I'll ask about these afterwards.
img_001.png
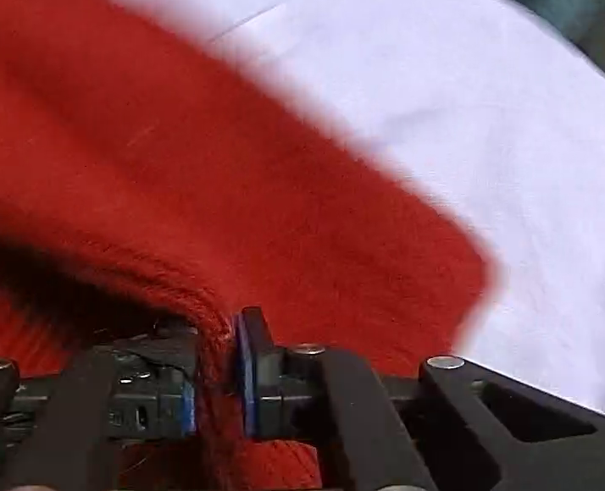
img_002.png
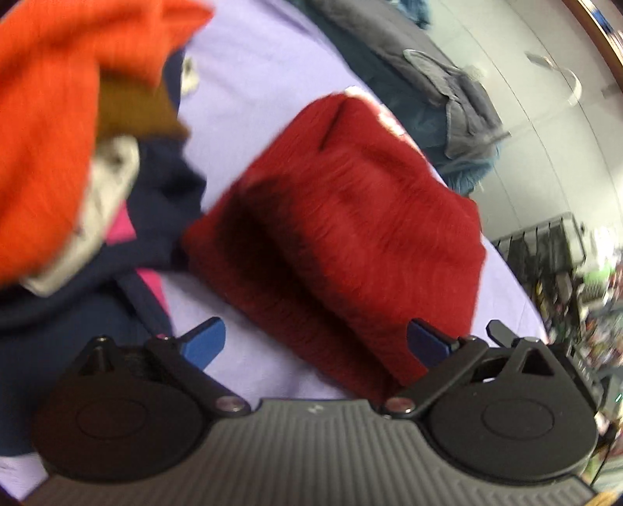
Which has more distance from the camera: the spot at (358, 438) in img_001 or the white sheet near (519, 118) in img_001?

The white sheet near (519, 118) in img_001

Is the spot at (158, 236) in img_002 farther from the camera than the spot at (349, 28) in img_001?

No

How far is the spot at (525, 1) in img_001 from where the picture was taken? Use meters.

About 0.815 metres

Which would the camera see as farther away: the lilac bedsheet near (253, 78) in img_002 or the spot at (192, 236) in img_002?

The lilac bedsheet near (253, 78) in img_002

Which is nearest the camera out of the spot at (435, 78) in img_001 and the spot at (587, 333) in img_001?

The spot at (587, 333) in img_001

